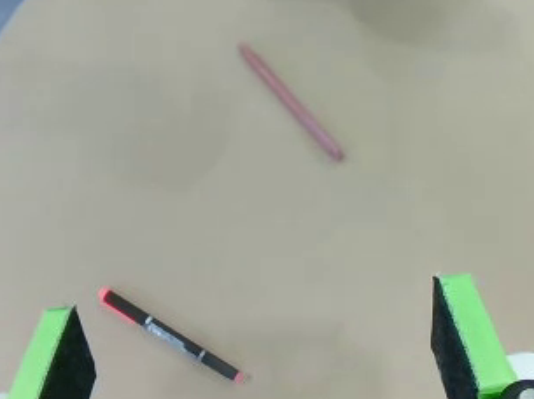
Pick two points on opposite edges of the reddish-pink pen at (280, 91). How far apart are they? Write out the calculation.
True size ≈ 14.1 cm
Opposite edges: (239, 45), (341, 158)
Apparent size = √((341 - 239)² + (158 - 45)²) = 152 px
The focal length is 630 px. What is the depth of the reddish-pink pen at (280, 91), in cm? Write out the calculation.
Distance from the camera = focal length × true size / apparent size = 630 × 14.1 / 152 = 58.4 cm
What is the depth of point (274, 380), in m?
0.49
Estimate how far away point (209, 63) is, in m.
0.58
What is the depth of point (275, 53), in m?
0.58
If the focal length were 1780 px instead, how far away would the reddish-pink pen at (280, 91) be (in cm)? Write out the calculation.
Distance from the camera = focal length × true size / apparent size = 1780 × 14.1 / 152 = 165.1 cm
